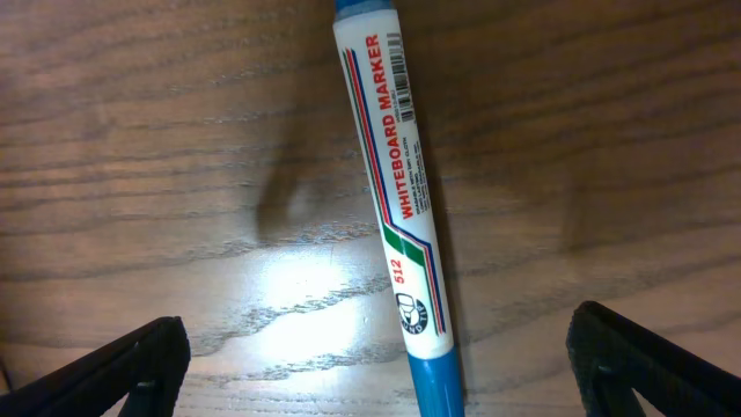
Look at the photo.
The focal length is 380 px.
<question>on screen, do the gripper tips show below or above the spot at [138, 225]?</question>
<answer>Below.</answer>
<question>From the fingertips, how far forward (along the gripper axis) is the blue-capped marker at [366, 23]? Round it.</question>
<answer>2 cm.</answer>
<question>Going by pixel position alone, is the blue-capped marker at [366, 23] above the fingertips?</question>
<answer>Yes.</answer>
